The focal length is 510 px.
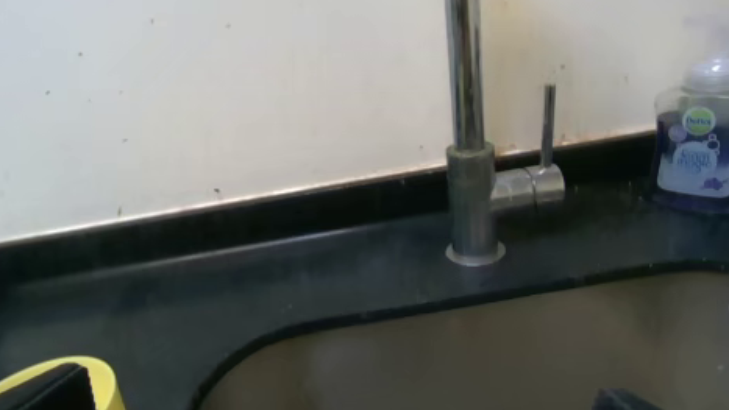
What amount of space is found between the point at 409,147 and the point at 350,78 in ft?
0.28

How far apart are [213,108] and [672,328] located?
0.43 metres

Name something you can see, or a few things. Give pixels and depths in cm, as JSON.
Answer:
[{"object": "soap bottle", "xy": [712, 136], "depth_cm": 45.8}]

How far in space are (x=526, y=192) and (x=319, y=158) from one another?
0.19 meters

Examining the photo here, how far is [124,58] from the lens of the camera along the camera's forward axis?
440 mm

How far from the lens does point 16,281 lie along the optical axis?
0.49 m

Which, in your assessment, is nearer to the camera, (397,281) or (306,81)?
(397,281)

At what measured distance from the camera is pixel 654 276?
0.41 m

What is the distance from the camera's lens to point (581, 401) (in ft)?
1.45

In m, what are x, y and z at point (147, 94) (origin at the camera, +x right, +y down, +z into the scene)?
(-0.195, -0.099, 0.453)

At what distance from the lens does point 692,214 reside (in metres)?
0.47

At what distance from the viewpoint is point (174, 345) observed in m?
0.38

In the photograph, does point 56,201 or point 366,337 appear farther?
point 56,201

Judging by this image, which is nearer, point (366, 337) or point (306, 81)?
point (366, 337)

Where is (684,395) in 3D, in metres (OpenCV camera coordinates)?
(0.269, 0.161, 0.436)

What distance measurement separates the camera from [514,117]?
1.682 ft

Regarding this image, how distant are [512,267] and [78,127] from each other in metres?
0.40

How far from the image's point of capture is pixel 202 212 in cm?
48.7
